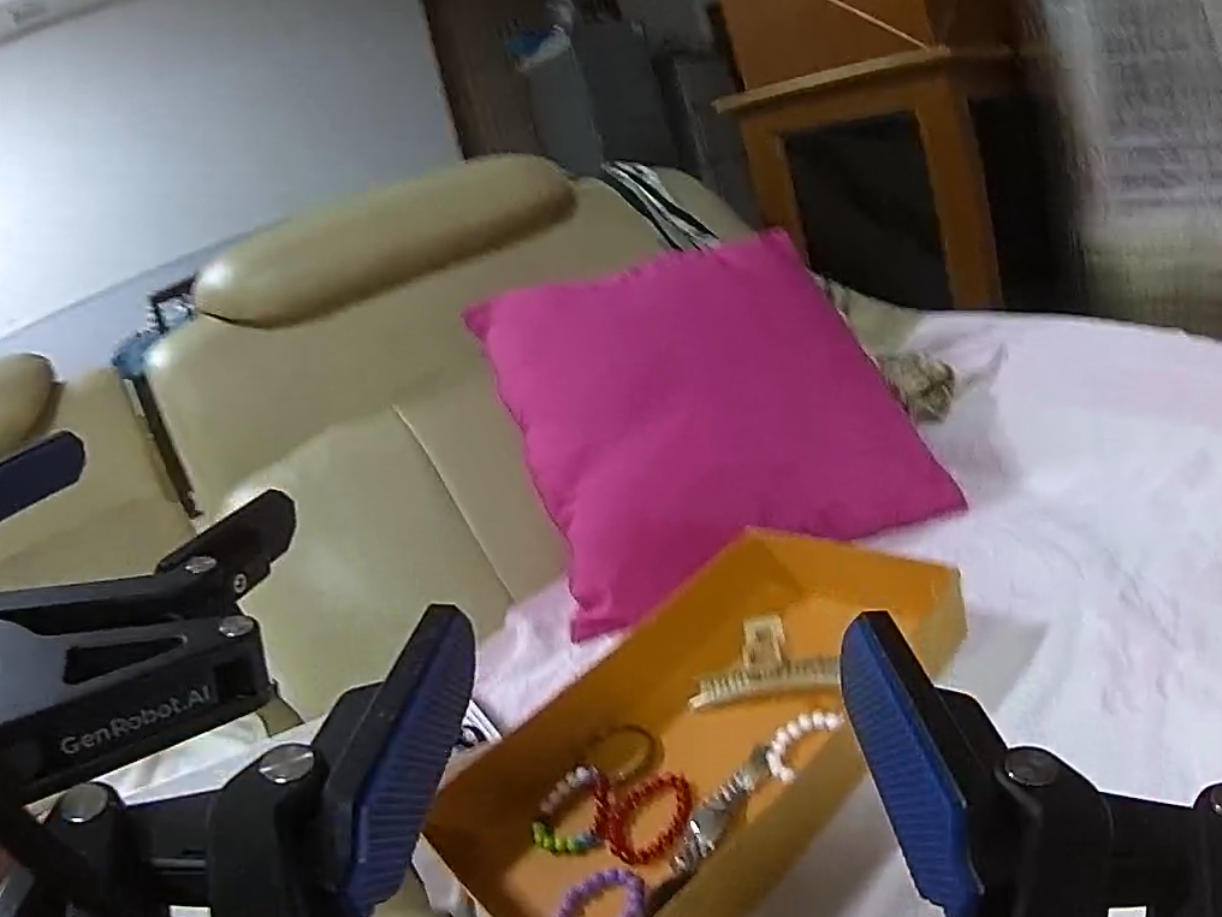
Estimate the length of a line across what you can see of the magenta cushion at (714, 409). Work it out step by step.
Actual span: about 34.9 cm
Opposite edges: (530, 472), (867, 357)
Span in the image = sqrt((867 - 530)^2 + (472 - 357)^2) = 356 px
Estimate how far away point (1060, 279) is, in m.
1.07
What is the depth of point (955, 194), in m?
0.95
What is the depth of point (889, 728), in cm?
10.4
